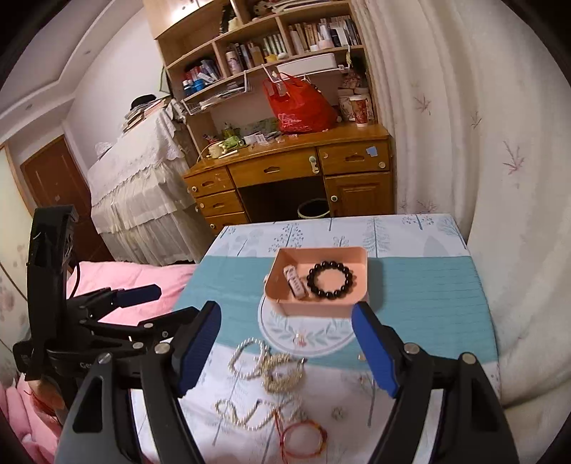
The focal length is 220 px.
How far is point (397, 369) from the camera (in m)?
0.063
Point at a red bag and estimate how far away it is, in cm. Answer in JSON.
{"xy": [302, 110], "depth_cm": 93.1}
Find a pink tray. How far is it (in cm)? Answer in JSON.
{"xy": [353, 256], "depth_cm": 41.1}
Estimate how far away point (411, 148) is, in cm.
54.9
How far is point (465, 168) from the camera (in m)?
0.347
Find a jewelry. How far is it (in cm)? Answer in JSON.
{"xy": [328, 265], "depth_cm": 42.9}
